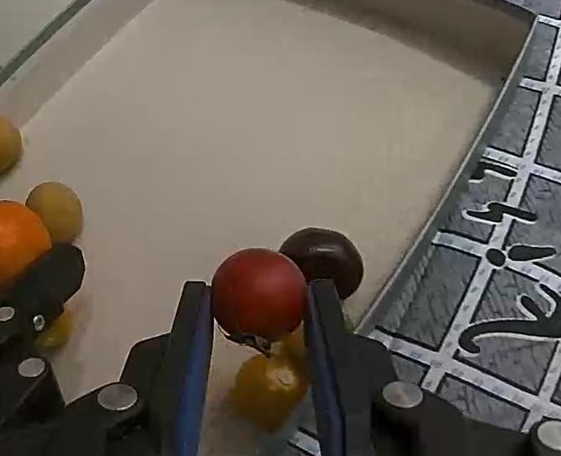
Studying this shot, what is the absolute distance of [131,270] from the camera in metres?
0.198

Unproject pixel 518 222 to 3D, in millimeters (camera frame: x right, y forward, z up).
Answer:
(89, 178, 0)

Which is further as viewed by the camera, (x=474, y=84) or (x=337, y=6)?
(x=337, y=6)

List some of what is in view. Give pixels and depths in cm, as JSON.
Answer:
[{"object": "red tomato", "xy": [258, 289], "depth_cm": 11.1}]

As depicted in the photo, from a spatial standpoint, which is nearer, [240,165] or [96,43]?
[240,165]

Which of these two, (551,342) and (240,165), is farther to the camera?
(240,165)

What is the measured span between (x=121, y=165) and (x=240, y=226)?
66 mm

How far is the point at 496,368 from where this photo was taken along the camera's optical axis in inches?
6.21

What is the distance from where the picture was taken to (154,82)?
24.3 cm

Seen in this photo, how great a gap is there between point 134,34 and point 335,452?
9.86 inches

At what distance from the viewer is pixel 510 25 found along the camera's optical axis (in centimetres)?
18.7

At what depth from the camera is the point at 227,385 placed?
17.2 cm

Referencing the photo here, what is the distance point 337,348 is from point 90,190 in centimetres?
16.2

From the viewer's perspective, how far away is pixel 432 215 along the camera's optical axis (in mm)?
152

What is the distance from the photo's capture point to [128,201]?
214 millimetres

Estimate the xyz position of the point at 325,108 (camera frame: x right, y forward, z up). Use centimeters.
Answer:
(1.9, 21.6, 5.1)

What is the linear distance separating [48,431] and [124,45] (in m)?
0.233

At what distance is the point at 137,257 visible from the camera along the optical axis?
20.0cm
